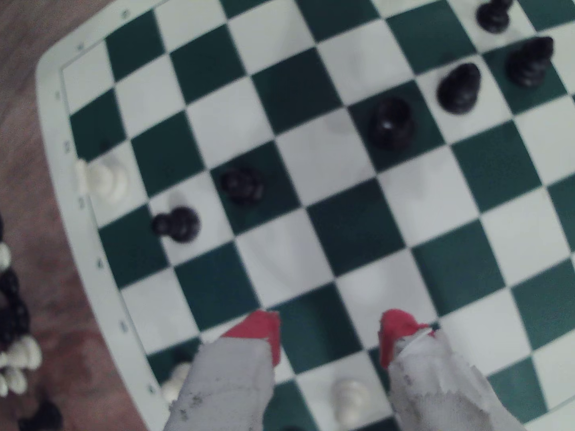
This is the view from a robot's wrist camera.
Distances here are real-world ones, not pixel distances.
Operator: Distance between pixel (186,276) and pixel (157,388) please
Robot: 0.066m
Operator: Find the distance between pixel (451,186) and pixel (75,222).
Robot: 0.204m
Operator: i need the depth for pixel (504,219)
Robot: 0.214m
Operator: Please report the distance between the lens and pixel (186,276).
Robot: 0.243m
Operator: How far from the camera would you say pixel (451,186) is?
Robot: 0.220m
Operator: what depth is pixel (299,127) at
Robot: 0.235m
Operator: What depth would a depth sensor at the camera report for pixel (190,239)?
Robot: 0.239m
